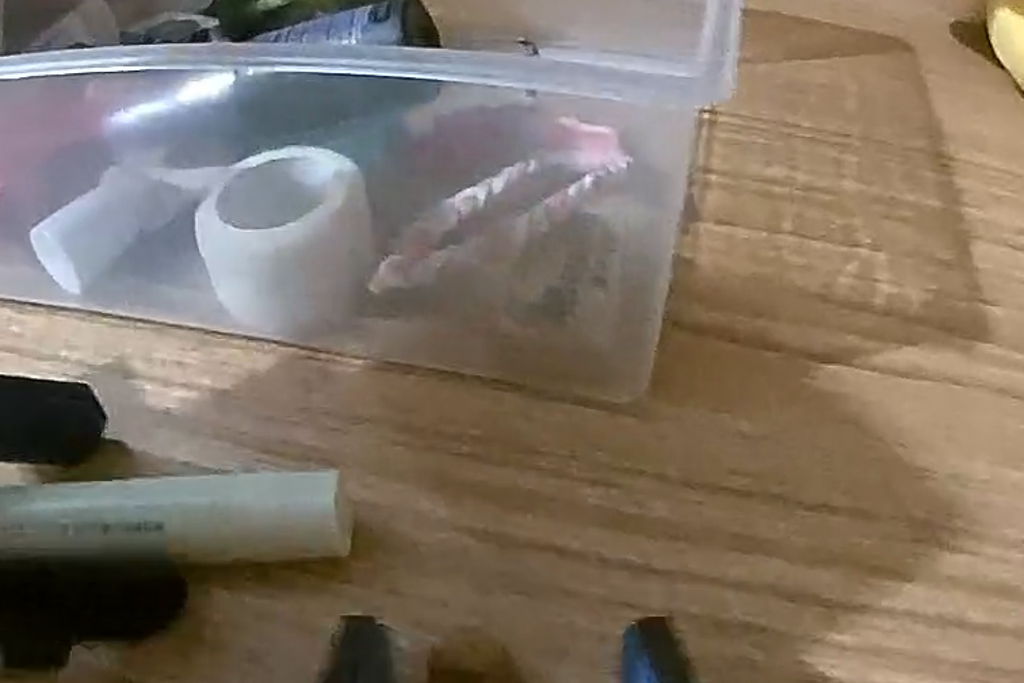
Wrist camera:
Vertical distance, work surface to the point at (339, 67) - 0.073 m
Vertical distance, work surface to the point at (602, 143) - 0.062 m
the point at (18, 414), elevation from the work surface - 0.022 m
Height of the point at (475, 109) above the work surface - 0.066 m
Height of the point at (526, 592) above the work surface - 0.000 m
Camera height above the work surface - 0.128 m
